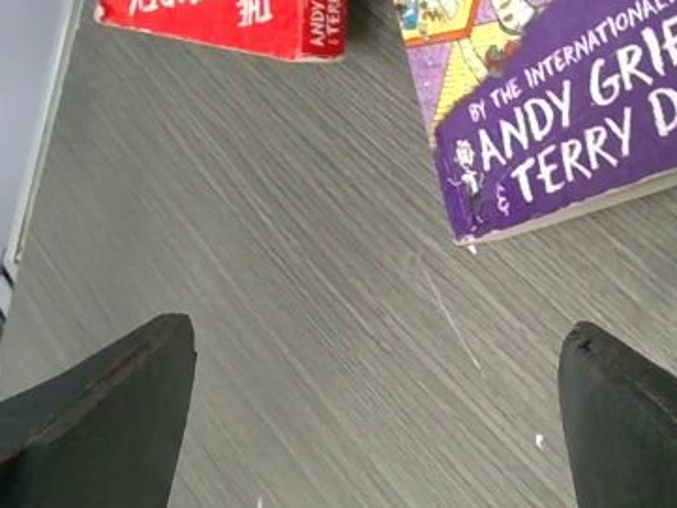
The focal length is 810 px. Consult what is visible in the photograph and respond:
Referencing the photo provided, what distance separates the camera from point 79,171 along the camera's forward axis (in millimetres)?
403

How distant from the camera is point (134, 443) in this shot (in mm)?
119

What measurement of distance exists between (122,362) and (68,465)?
0.079ft

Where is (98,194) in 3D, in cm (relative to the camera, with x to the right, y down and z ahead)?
(-11.3, -2.9, 39.0)

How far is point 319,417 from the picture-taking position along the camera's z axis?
28.9cm

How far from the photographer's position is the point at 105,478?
10.7cm

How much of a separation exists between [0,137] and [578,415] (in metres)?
0.46

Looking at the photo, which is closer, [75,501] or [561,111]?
[75,501]

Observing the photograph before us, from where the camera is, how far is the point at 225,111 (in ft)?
1.02

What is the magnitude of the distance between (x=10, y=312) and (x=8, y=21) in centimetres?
16.6

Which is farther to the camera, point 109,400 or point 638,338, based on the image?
point 638,338

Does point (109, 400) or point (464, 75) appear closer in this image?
point (109, 400)

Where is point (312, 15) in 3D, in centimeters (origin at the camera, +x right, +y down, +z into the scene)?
(-0.7, -6.8, 23.1)

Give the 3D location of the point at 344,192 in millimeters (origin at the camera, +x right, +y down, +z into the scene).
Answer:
(2, -21, 268)

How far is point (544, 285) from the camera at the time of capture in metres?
0.21

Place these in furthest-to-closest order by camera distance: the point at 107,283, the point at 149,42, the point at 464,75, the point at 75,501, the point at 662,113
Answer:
the point at 107,283 > the point at 149,42 > the point at 464,75 > the point at 662,113 > the point at 75,501

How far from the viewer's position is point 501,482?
0.762 ft

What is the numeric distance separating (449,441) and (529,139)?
102 millimetres

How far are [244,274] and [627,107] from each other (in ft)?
0.59

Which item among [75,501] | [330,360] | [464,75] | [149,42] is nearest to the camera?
[75,501]

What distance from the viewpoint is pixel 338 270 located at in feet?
0.90

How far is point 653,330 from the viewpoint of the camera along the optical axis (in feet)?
0.64
